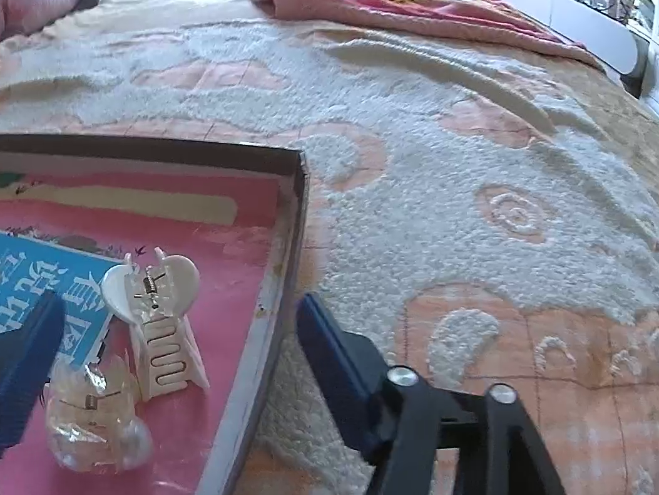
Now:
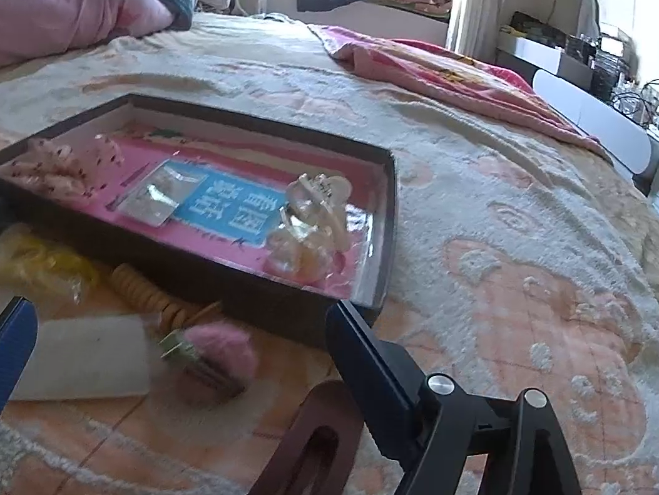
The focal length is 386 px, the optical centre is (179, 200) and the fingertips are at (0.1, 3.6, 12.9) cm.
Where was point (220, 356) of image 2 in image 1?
out of view
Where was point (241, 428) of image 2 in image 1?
out of view
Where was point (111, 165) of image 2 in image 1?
out of view
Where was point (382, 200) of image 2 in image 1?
[288, 243]
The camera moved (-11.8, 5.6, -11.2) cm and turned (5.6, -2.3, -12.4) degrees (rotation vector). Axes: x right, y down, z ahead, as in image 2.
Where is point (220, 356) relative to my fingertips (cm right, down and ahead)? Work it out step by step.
In image 1: out of view, so can't triangulate
Depth by eye ≈ 14.8 cm
Right of the camera ≈ 1.7 cm
Down from the camera ≈ 6.4 cm
Offset = (right, down, depth) - fingertips = (1.7, 6.4, 14.8) - (0.1, 3.6, 12.9) = (1.6, 2.8, 1.9) cm
If I closed now, would that point be between the fingertips? no
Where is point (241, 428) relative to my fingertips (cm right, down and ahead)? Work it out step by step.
In image 1: out of view, so can't triangulate
Depth by eye ≈ 14.4 cm
Right of the camera ≈ 2.7 cm
Down from the camera ≈ 9.9 cm
Offset = (right, down, depth) - fingertips = (2.7, 9.9, 14.4) - (0.1, 3.6, 12.9) = (2.6, 6.3, 1.5) cm
If I closed now, would that point be between the fingertips? no
